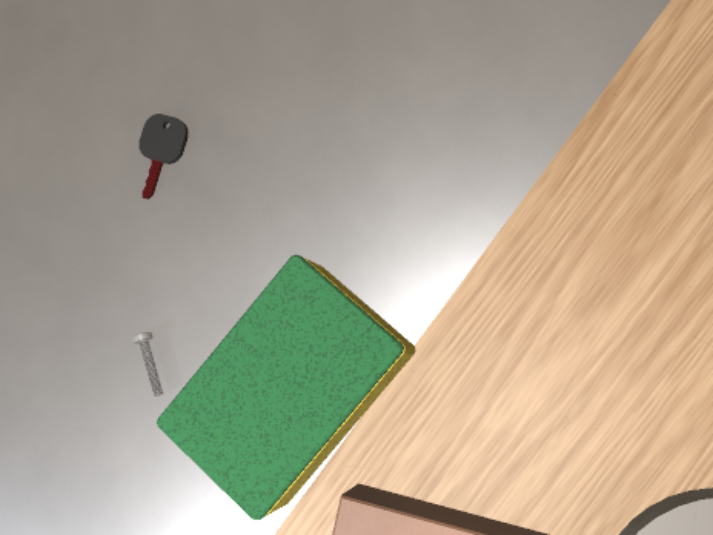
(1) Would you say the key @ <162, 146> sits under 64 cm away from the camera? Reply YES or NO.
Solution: YES
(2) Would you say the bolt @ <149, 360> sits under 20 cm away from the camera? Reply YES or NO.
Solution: NO
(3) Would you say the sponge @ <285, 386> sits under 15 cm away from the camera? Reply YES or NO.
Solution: NO
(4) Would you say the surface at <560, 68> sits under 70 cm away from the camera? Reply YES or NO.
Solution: YES
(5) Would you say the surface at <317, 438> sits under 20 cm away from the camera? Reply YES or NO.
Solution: NO
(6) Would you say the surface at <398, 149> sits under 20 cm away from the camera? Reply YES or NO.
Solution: NO
